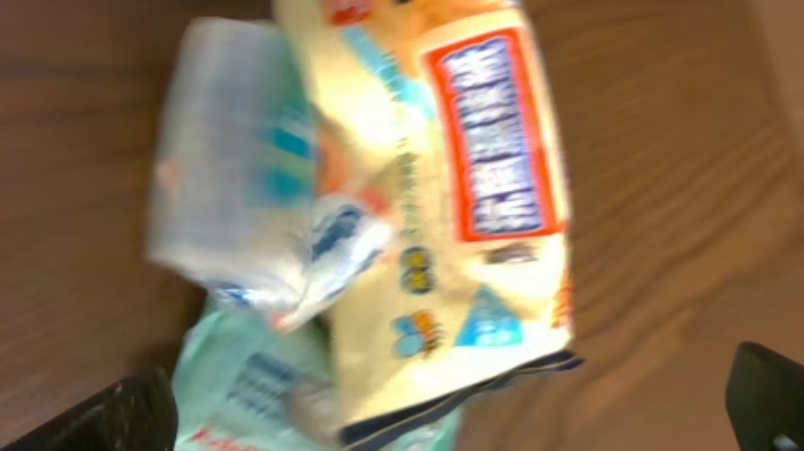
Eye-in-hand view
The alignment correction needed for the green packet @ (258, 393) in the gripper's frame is 6.1 cm left and 6.2 cm down.
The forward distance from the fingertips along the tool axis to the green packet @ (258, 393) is 6.8 cm.
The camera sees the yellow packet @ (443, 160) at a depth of 22.0 cm.
